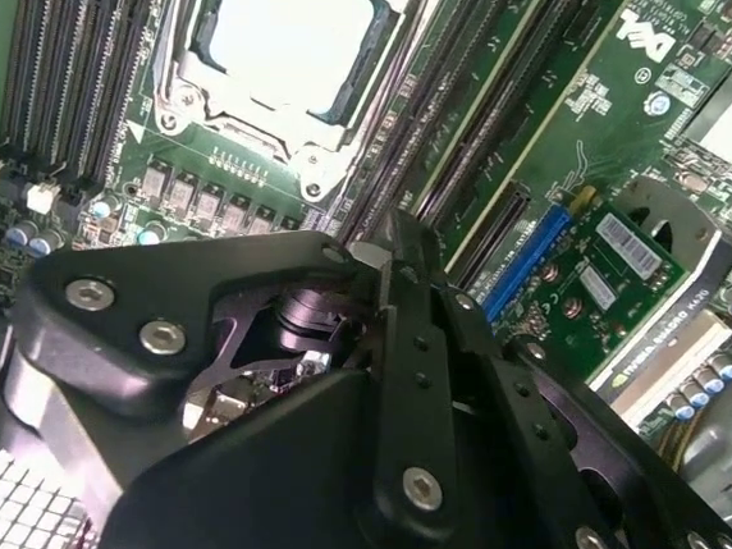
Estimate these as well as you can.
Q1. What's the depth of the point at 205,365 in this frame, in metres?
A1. 0.073m.

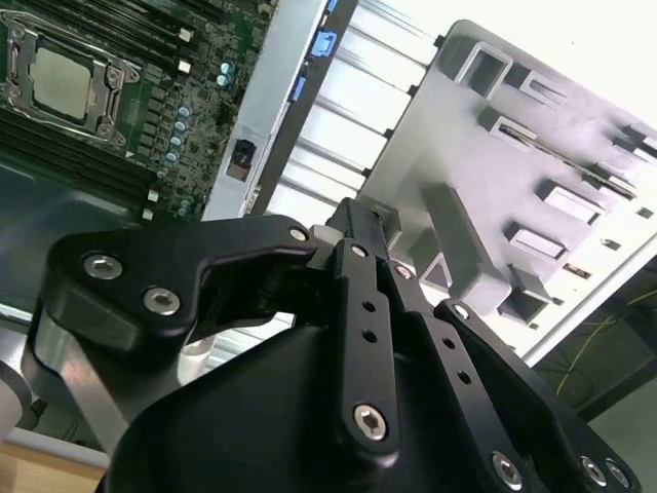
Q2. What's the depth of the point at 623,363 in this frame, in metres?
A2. 1.651m.

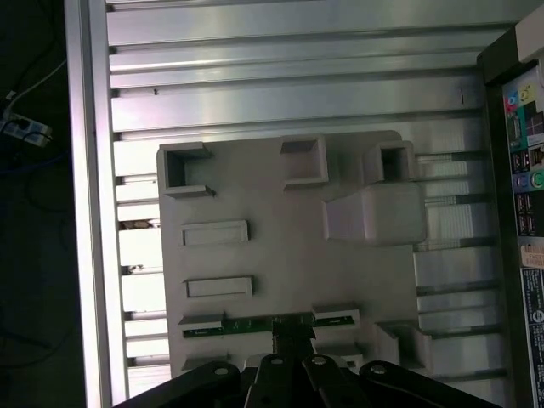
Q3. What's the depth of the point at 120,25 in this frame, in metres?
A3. 0.305m.

